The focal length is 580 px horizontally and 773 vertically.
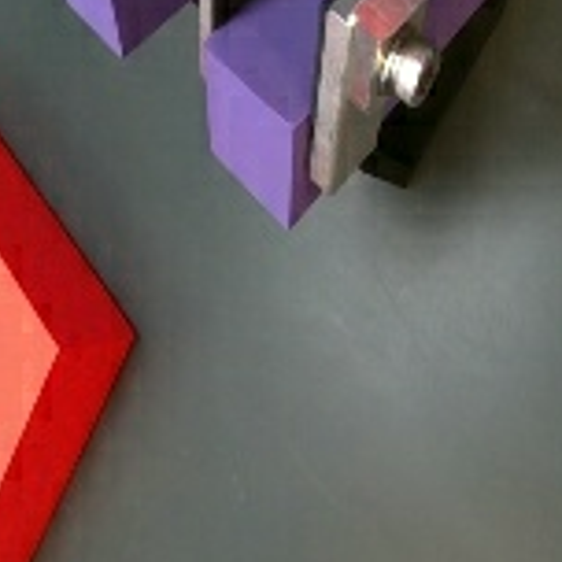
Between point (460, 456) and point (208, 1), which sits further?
point (460, 456)

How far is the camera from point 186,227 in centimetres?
27.2

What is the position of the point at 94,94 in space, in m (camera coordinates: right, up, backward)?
(-0.098, 0.074, -0.296)

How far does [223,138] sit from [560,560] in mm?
157

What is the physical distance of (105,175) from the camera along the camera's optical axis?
11.53 inches

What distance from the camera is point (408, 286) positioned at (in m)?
0.23

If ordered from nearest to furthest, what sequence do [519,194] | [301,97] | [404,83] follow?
1. [404,83]
2. [301,97]
3. [519,194]

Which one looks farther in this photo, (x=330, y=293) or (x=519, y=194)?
(x=330, y=293)

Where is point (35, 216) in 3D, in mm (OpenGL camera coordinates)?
(-128, 25, -293)

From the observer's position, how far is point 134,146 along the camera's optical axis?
0.28 meters

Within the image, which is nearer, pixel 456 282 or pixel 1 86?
pixel 456 282

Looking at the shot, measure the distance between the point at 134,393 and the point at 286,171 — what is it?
0.16 meters

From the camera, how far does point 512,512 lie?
21.4 cm

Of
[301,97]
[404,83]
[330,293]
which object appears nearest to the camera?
[404,83]

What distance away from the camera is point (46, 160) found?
0.31m

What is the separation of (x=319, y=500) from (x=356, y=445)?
2.5 centimetres

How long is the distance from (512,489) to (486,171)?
0.09 meters

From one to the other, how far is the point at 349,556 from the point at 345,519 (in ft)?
0.04

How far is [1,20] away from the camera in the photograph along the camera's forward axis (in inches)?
12.86

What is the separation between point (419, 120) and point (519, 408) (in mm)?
85

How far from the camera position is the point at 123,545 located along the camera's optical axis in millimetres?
291

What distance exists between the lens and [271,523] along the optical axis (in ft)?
0.84

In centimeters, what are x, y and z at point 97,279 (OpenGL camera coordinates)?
(-9.3, 0.1, -29.2)
